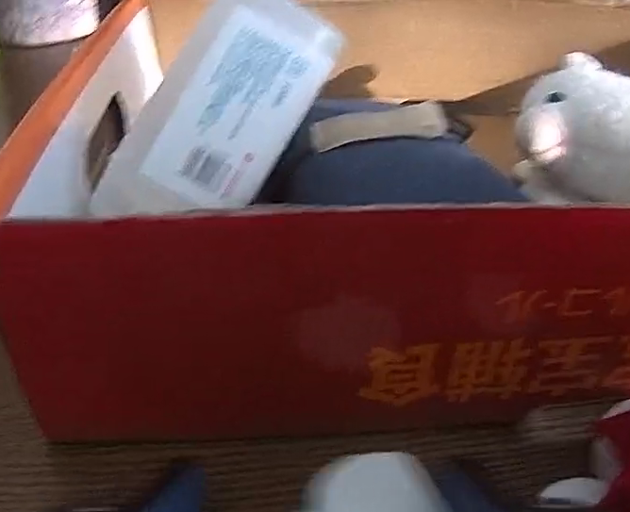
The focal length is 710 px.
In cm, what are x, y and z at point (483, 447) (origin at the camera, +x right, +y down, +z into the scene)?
(4.4, 5.0, 17.7)

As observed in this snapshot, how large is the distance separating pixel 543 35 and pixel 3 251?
301 millimetres

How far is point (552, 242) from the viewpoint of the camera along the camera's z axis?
0.145 metres

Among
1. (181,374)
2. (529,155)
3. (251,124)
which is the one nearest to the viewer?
(181,374)

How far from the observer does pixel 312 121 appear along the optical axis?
229mm

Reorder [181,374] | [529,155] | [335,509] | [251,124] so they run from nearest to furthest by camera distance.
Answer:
[335,509]
[181,374]
[251,124]
[529,155]

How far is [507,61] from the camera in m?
0.355

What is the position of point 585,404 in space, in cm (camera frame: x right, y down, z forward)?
(7.6, 4.1, 18.5)

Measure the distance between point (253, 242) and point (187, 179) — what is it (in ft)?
0.195

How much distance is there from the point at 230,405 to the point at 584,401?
0.309ft

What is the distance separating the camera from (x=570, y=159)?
242 mm

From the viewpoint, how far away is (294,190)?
0.211m

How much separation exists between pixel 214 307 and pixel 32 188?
0.061 metres

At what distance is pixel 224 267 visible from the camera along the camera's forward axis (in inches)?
5.68

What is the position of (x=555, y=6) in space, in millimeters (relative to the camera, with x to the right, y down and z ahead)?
(125, -132, 337)

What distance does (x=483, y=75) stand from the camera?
0.358 m

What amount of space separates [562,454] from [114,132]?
191mm

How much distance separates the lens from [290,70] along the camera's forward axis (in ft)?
0.632

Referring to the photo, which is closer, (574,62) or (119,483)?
(119,483)

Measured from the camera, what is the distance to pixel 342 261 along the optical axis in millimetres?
145

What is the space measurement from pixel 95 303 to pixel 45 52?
417 mm

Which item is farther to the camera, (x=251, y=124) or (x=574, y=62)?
(x=574, y=62)
